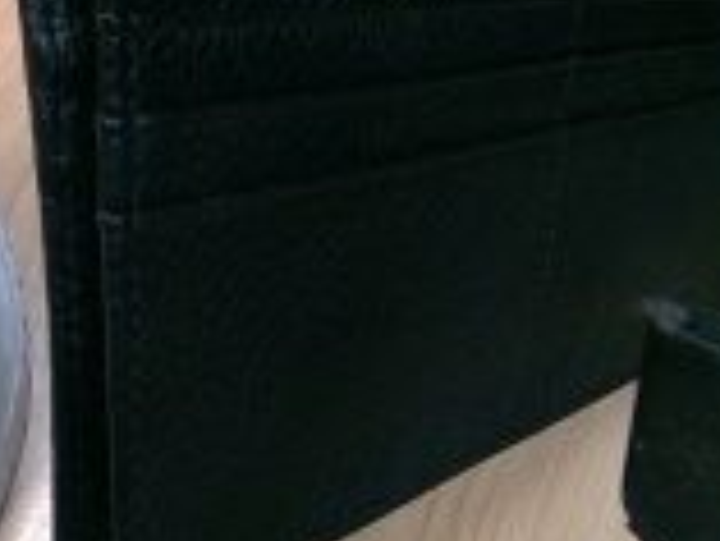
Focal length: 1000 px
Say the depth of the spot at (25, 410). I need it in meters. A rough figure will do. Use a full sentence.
The spot at (25, 410) is at a depth of 0.21 m.
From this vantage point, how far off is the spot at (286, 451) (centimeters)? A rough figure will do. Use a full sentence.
The spot at (286, 451) is at a depth of 15 cm.
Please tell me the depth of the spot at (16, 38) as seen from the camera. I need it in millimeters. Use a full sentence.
Looking through the camera, the spot at (16, 38) is about 272 mm away.
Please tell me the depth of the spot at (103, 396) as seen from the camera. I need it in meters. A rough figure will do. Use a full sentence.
The depth of the spot at (103, 396) is 0.13 m.
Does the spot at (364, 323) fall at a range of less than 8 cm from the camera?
nope
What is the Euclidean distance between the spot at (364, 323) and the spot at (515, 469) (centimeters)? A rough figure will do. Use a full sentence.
From the spot at (364, 323) to the spot at (515, 469) it is 9 cm.
